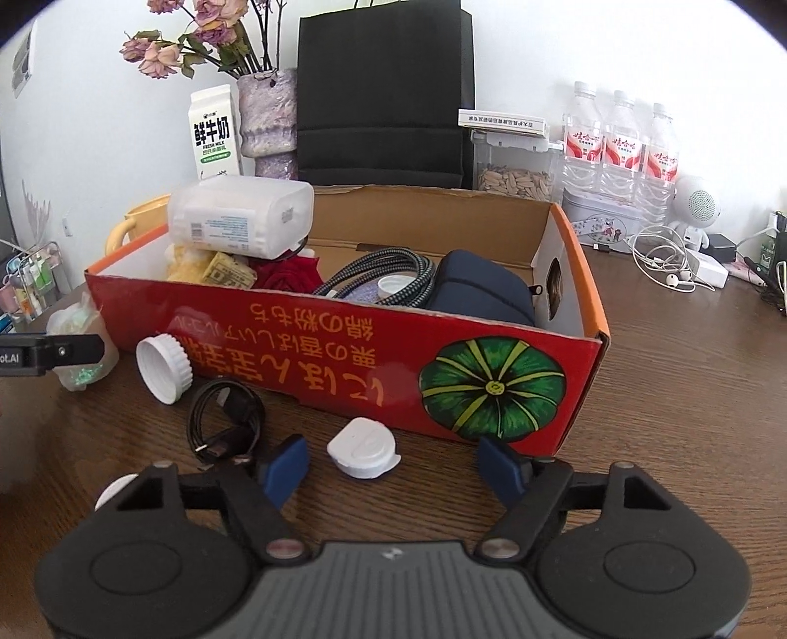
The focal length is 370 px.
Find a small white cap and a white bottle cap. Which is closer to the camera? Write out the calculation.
Small white cap: at (162, 360), depth ≈ 17.4 cm
White bottle cap: at (362, 449), depth ≈ 15.4 cm
Depths: 15.4 < 17.4
Answer: white bottle cap
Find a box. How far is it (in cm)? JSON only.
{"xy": [411, 369], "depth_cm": 14.7}
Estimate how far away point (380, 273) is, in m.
0.243
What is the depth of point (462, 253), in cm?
24.6
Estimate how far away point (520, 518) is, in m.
0.066
